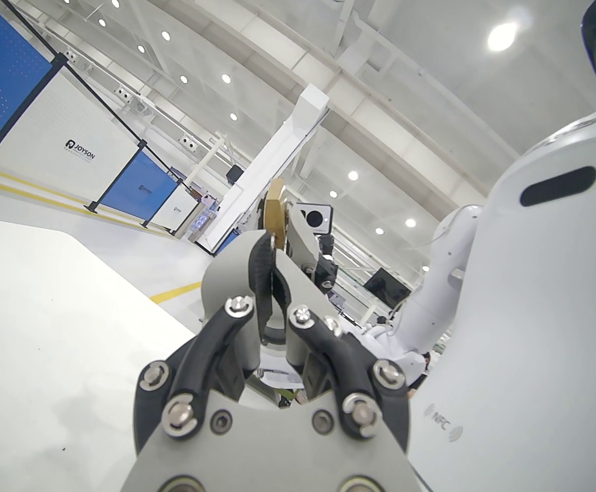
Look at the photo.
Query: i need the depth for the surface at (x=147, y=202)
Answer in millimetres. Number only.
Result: 3793
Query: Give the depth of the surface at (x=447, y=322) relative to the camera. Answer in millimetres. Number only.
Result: 474
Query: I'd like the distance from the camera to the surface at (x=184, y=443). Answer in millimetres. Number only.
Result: 58
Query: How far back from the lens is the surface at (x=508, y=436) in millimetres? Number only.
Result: 141
